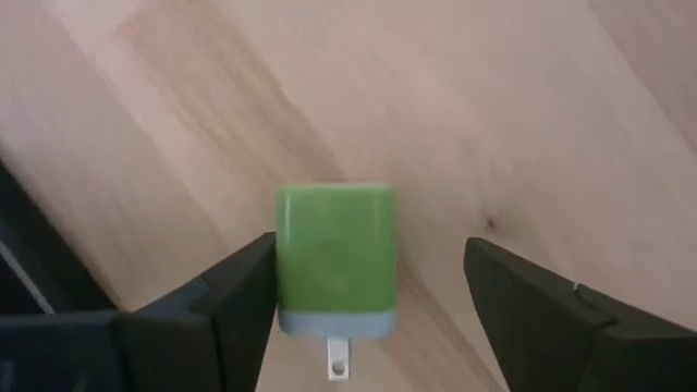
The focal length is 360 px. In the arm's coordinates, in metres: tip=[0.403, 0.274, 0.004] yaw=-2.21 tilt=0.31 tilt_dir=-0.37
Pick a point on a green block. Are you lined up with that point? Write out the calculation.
Green block: at (334, 250)
Spot straight below the gripper: (381, 255)
Gap right in the picture ≈ -0.010 m
Gap up in the picture ≈ 0.007 m
Picture right, in the arm's axes = (cos(yaw), sin(yaw)) = (cos(-2.21), sin(-2.21)) = (-0.597, -0.803)
Picture up, in the arm's axes = (-sin(yaw), cos(yaw)) = (0.803, -0.597)
Move = gap right × picture right + gap up × picture up = -0.010 × (-0.597, -0.803) + 0.007 × (0.803, -0.597) = (0.012, 0.004) m
Goal = tip + move = (0.403, 0.274) + (0.012, 0.004) = (0.415, 0.278) m
Distance to move = √(0.012² + 0.004²) = 0.013 m
Lined up (within 0.02 m)? 0.013 < 0.02, so yes
